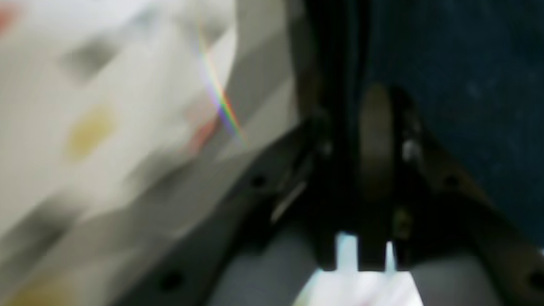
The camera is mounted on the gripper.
How far is point (x=494, y=300) from point (x=469, y=277) in inches? 0.3 inches.
Depth to point (x=537, y=186), please. I need it in inches. 5.0 inches.
Does point (x=494, y=300) appear deeper in the image than point (x=519, y=179)? Write 1 for yes and 0 for no. 0
Tell me the distance between the camera and point (x=270, y=219). I need it in inches. 3.3 inches.
What depth does the camera see point (x=469, y=277) at in inches? 2.6 inches.
